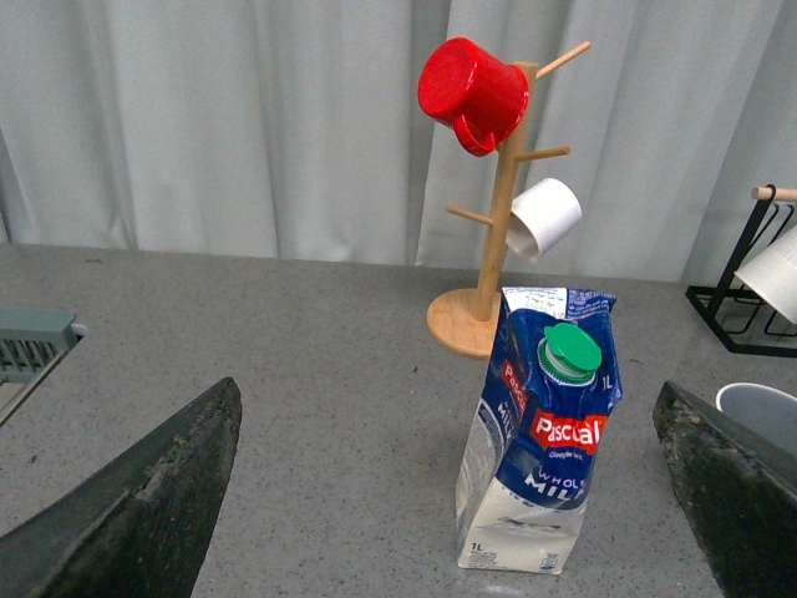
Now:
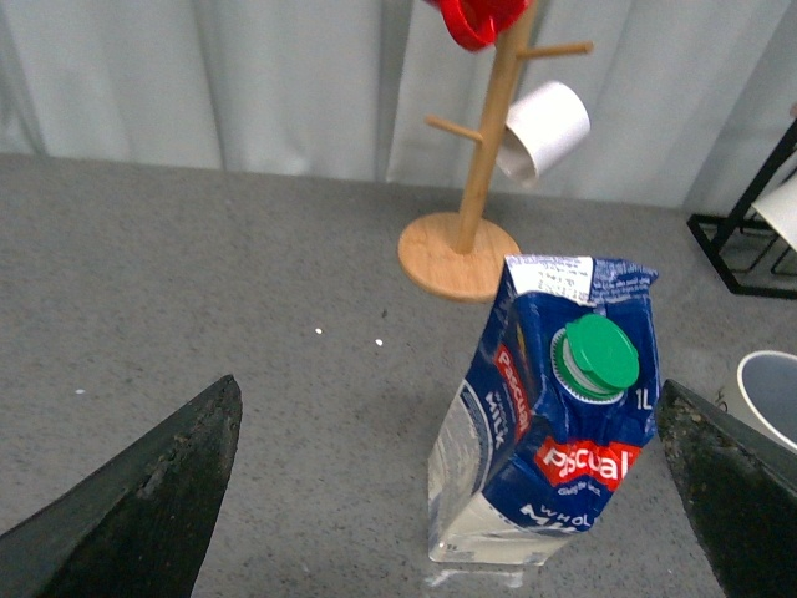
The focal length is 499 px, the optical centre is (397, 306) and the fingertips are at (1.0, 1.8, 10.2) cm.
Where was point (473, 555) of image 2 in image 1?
[496, 557]
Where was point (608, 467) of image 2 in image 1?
[585, 435]
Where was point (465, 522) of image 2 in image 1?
[485, 511]
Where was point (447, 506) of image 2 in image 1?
[471, 510]
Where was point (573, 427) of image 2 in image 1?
[556, 404]
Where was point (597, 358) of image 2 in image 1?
[568, 349]
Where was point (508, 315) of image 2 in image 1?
[507, 331]
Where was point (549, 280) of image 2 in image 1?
[534, 302]
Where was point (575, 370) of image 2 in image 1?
[553, 359]
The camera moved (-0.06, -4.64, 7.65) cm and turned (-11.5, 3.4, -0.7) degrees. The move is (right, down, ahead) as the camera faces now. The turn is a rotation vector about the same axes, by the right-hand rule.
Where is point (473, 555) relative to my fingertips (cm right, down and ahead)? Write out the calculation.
Same point in image 1: (496, 557)
Lens distortion: small
Corrected for the turn = (496, 557) rotated by (11.5, -3.4, 0.7) degrees = (457, 441)
Disparity in y = 441 - 555 = -114 px
Pixels from centre = 441 - 306 = 135 px
Depth = (focal length · move down - pixels from centre · move ahead) / disparity = (499 · (-4.64) - 135 · 7.65) / (-114) = (-2315.36 - 1032.75) / (-114) = -3348.11 / (-114) = 29.4 cm
Right of the camera = (x - centre x) · depth / focal length = (473 - 397) · 29.4 / 499 = 4.5 cm
Down from the camera = (y - centre y) · depth / focal length = (555 - 306) · 29.4 / 499 = 14.7 cm
Offset = (right, down, depth) - fingertips = (4.5, 14.7, 29.4) - (1.0, 1.8, 10.2) = (3.5, 12.9, 19.2) cm
Would the fingertips close on that exact spot? no
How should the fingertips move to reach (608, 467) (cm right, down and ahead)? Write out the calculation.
Same point in image 1: (585, 435)
Lens distortion: small
Corrected for the turn = (585, 435) rotated by (11.5, -3.4, 0.7) degrees = (546, 333)
Disparity in y = 333 - 467 = -134 px
Pixels from centre = 333 - 306 = 27 px
Depth = (focal length · move down - pixels from centre · move ahead) / disparity = (499 · (-4.64) - 27 · 7.65) / (-134) = (-2315.36 - 206.55) / (-134) = -2521.91 / (-134) = 18.8 cm
Right of the camera = (x - centre x) · depth / focal length = (608 - 397) · 18.8 / 499 = 7.9 cm
Down from the camera = (y - centre y) · depth / focal length = (467 - 306) · 18.8 / 499 = 6.1 cm
Offset = (right, down, depth) - fingertips = (7.9, 6.1, 18.8) - (1.0, 1.8, 10.2) = (6.9, 4.3, 8.6) cm
Would the fingertips close on that exact spot? no
